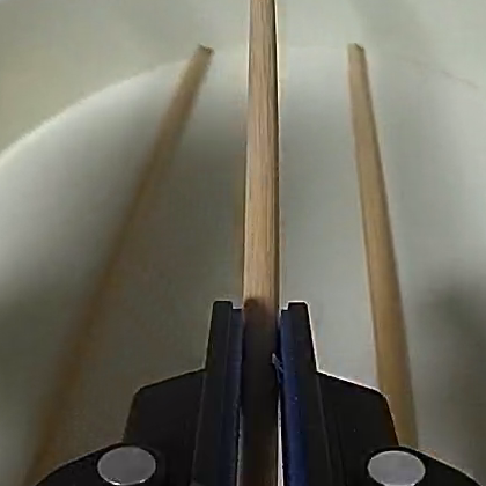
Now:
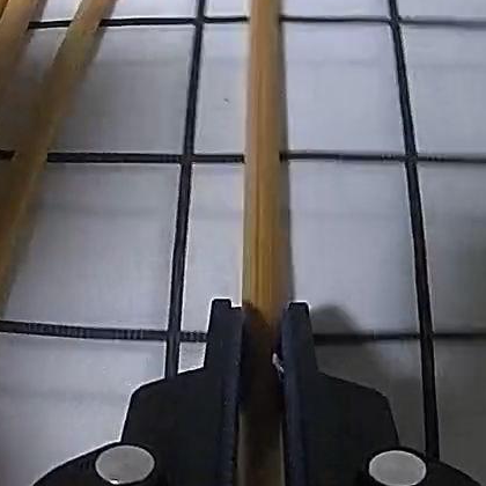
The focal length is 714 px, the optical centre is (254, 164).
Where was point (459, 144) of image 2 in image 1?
out of view
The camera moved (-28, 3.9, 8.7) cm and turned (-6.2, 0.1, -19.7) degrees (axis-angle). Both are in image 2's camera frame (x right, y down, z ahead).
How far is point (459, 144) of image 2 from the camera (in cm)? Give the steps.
In image 1: out of view, so can't triangulate
Estimated depth ≈ 15.0 cm
